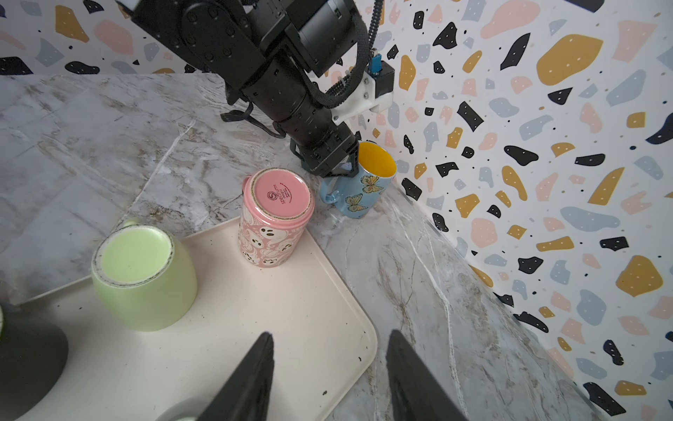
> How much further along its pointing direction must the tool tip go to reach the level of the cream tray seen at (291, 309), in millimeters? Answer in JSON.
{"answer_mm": 173}
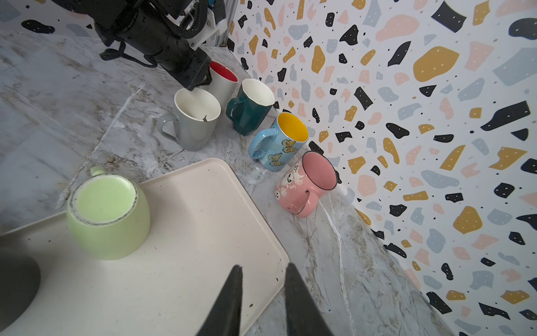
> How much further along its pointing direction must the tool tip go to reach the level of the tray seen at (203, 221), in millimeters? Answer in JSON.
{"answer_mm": 198}
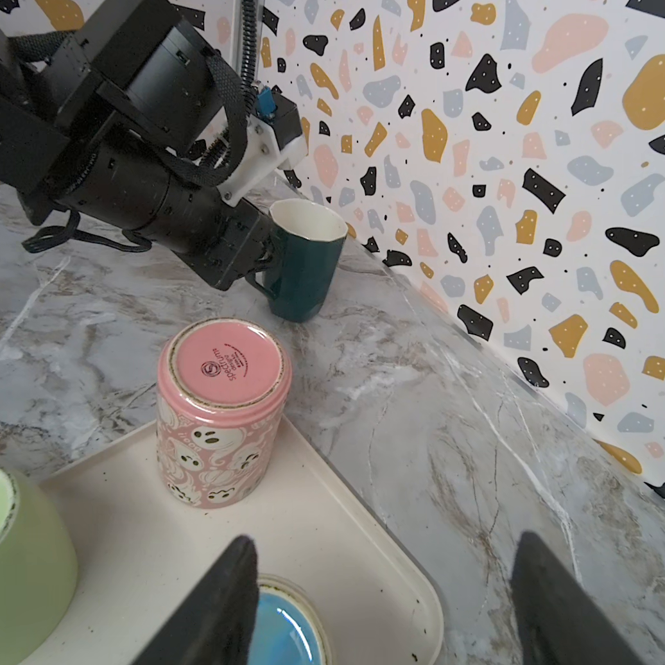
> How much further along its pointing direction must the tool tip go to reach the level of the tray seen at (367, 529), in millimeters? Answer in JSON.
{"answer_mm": 182}
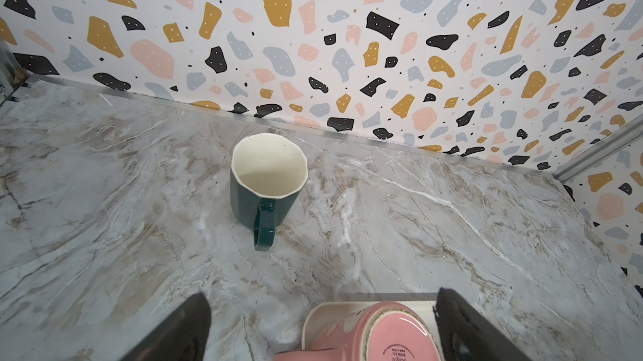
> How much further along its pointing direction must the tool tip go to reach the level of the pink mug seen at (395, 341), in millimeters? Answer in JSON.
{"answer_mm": 65}
